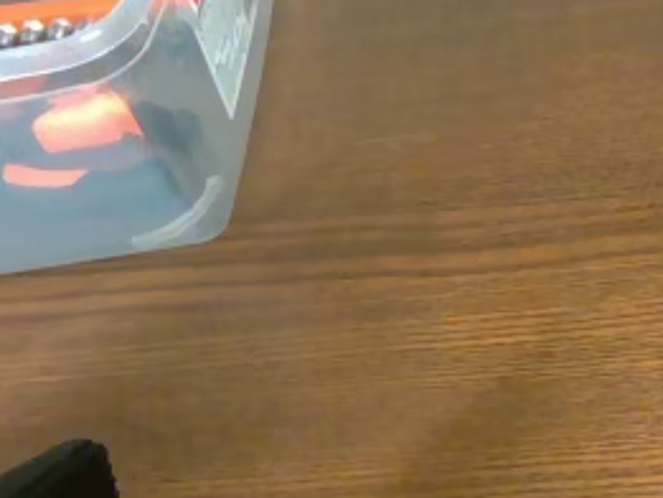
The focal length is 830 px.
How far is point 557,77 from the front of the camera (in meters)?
0.321

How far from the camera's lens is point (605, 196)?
277 millimetres

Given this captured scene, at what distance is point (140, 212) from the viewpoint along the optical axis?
30.8cm

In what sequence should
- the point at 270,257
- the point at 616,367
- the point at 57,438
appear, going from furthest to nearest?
1. the point at 270,257
2. the point at 57,438
3. the point at 616,367

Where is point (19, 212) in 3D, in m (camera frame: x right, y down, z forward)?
(-0.104, -0.014, 0.311)

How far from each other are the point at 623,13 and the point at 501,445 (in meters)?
0.201

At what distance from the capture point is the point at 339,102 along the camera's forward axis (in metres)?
0.348

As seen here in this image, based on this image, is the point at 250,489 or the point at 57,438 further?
the point at 57,438

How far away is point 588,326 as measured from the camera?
0.818 feet

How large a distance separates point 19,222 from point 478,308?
0.538 feet

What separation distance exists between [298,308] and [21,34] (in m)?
0.217

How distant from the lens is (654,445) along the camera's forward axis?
22.1 centimetres

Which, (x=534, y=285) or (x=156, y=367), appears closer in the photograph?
(x=534, y=285)

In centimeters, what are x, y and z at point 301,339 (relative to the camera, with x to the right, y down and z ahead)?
(-0.8, 2.9, 28.0)

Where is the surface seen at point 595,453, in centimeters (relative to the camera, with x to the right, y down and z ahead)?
(7.4, 5.7, 22.5)

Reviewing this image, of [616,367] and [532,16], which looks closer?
[616,367]

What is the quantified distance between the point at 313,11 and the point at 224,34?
8.9 cm

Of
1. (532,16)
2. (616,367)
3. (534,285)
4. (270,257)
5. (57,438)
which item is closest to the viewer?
(616,367)

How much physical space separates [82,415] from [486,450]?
0.431 ft

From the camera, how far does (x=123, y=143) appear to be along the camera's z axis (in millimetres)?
278

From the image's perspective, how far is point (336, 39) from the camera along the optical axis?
0.377m

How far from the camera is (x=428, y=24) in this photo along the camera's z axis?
0.366 meters

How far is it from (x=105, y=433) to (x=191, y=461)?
0.107 feet
